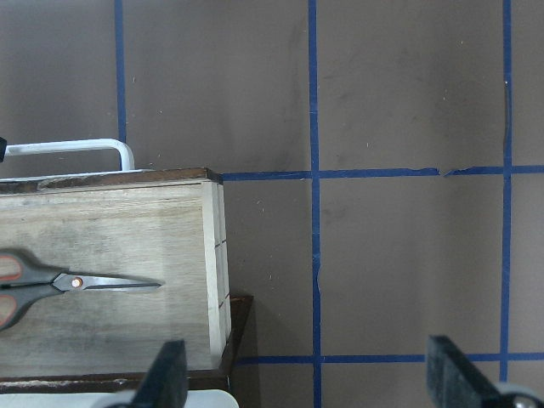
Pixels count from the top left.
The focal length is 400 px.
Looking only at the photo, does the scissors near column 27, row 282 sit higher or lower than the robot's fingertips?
Higher.
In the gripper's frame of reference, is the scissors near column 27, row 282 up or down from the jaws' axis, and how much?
Down: 4.2 cm.
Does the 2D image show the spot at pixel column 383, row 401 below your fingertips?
Yes.
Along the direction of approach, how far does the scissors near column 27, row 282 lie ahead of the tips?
Roughly 22.0 cm.
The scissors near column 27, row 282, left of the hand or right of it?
Left.
